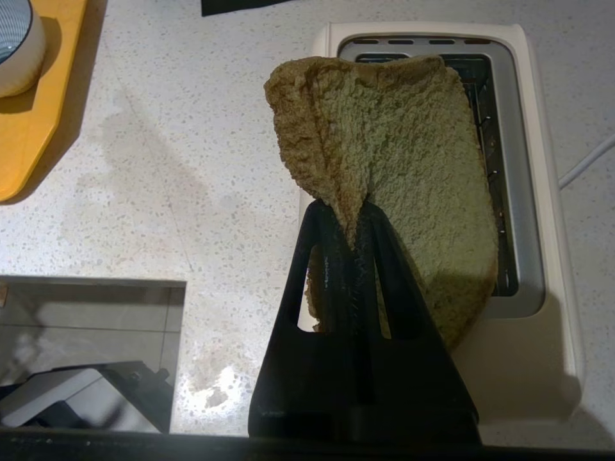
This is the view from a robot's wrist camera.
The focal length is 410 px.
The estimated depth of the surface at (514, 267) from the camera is 7.7 in.
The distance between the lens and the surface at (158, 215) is 15.0 in.
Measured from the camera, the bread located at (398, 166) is 5.5 in away.
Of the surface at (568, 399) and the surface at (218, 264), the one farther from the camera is the surface at (218, 264).
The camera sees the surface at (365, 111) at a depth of 5.2 in.
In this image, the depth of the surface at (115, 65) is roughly 17.1 in.
